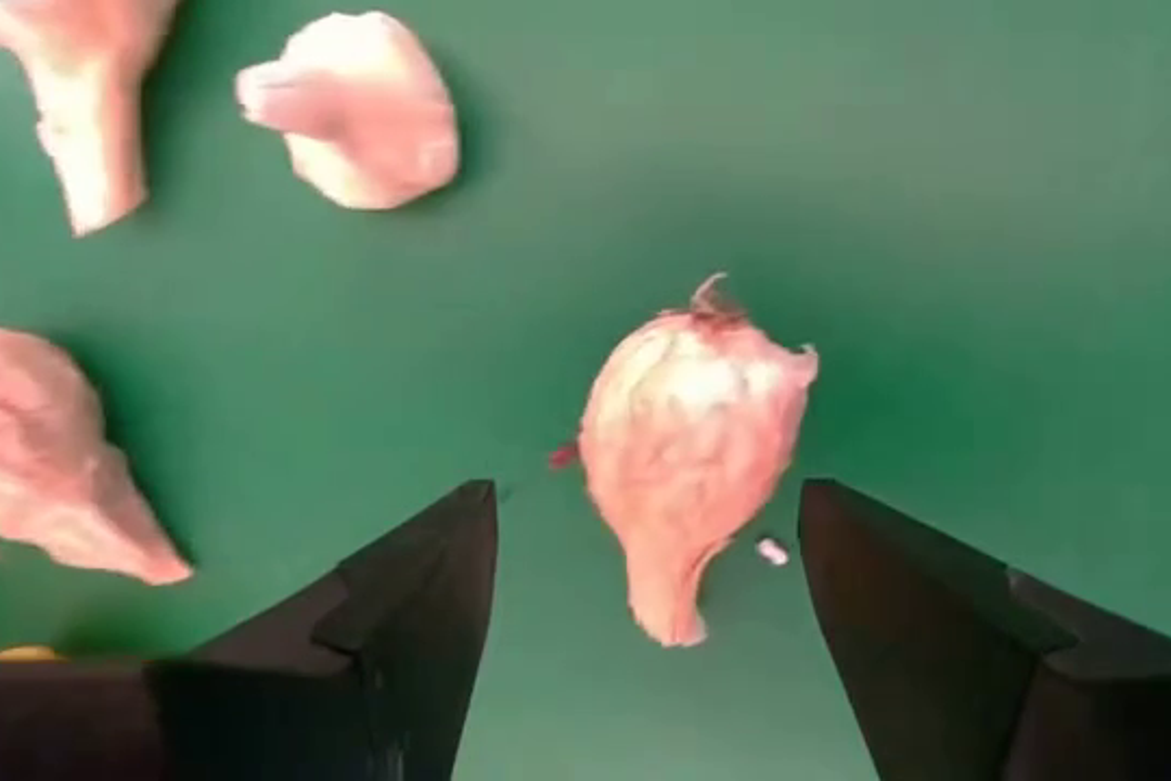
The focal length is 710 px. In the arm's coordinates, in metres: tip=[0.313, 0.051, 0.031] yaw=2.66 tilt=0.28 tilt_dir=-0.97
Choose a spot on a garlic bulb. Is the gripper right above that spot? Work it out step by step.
Garlic bulb: at (701, 389)
Spot straight below the gripper: (660, 494)
Gap right in the picture ≈ 0.005 m
Gap up in the picture ≈ 0.018 m
Picture right, in the arm's axes = (cos(yaw), sin(yaw)) = (cos(2.66), sin(2.66)) = (-0.886, 0.463)
Picture up, in the arm's axes = (-sin(yaw), cos(yaw)) = (-0.463, -0.886)
Move = gap right × picture right + gap up × picture up = 0.005 × (-0.886, 0.463) + 0.018 × (-0.463, -0.886) = (-0.013, -0.014) m
Goal = tip + move = (0.313, 0.051) + (-0.013, -0.014) = (0.300, 0.037) m
Distance to move = √((-0.013)² + (-0.014)²) = 0.019 m
Lined up (within 0.02 m)? 0.019 < 0.02, so yes
